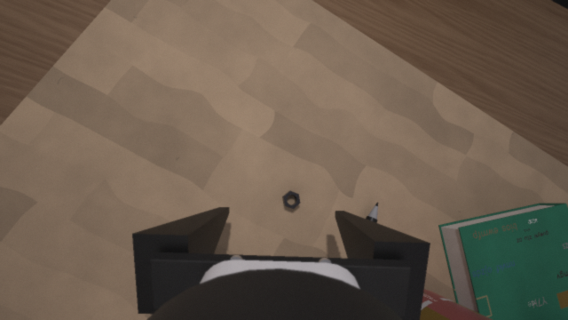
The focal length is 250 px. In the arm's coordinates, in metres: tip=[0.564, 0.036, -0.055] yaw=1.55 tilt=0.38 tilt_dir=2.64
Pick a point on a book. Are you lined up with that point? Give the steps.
Book: at (511, 262)
Spot straight below the gripper: (275, 210)
Offset right in the picture ≈ 0.203 m
Offset up in the picture ≈ -0.037 m
Picture right, in the arm's axes = (cos(yaw), sin(yaw)) = (cos(1.55), sin(1.55)) = (0.021, 1.000)
Picture up, in the arm's axes = (-sin(yaw), cos(yaw)) = (-1.000, 0.021)
Move = offset right · picture right + offset up · picture up = 0.203 · (0.021, 1.000) + (-0.037) · (-1.000, 0.021) = (0.041, 0.202) m
Target = tip + move = (0.564, 0.036) + (0.041, 0.202) = (0.605, 0.238) m
Distance to move = √(0.041² + 0.202²) = 0.206 m
Lined up (within 0.02 m)? 0.206 ≥ 0.02, so no
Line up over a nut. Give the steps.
Nut: at (295, 197)
Spot straight below the gripper: (275, 210)
Offset right in the picture ≈ 0.016 m
Offset up in the picture ≈ 0.011 m
Picture right, in the arm's axes = (cos(yaw), sin(yaw)) = (cos(1.55), sin(1.55)) = (0.021, 1.000)
Picture up, in the arm's axes = (-sin(yaw), cos(yaw)) = (-1.000, 0.021)
Move = offset right · picture right + offset up · picture up = 0.016 · (0.021, 1.000) + 0.011 · (-1.000, 0.021) = (-0.011, 0.016) m
Target = tip + move = (0.564, 0.036) + (-0.011, 0.016) = (0.553, 0.052) m
Distance to move = √((-0.011)² + 0.016²) = 0.019 m
Lined up already (within 0.02 m)? 0.019 < 0.02, so yes
